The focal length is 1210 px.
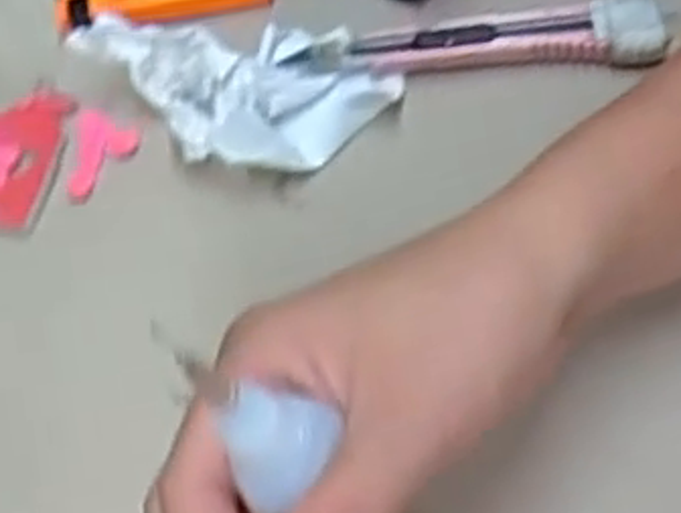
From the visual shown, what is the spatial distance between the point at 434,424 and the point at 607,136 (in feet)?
0.34

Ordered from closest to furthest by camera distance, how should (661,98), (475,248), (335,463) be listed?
(335,463) < (475,248) < (661,98)

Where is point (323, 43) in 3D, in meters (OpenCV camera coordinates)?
(-0.006, -0.077, 0.441)

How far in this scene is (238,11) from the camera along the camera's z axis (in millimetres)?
463

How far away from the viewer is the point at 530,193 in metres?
0.32

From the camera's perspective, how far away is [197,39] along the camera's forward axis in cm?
44.3

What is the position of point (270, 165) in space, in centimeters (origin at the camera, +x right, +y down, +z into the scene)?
(-2.4, -3.1, 41.7)

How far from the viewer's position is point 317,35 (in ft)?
1.45

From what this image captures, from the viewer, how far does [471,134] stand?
43.0 centimetres

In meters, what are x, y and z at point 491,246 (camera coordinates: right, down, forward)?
(0.039, -0.003, 0.309)

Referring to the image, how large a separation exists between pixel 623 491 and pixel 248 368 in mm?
140

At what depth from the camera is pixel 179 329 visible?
409 millimetres

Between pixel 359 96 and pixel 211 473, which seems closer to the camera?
pixel 211 473

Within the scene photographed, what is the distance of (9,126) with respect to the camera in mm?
445

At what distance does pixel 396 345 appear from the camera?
11.55 inches

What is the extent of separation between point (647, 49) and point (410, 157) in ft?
0.30

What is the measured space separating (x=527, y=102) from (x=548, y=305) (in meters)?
0.14

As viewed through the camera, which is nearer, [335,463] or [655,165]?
[335,463]

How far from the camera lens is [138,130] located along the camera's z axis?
439 mm

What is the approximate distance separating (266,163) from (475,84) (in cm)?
8.1

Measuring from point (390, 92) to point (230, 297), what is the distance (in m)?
0.09

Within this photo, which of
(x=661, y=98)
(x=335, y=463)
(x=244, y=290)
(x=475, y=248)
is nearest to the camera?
(x=335, y=463)

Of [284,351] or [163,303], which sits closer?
[284,351]
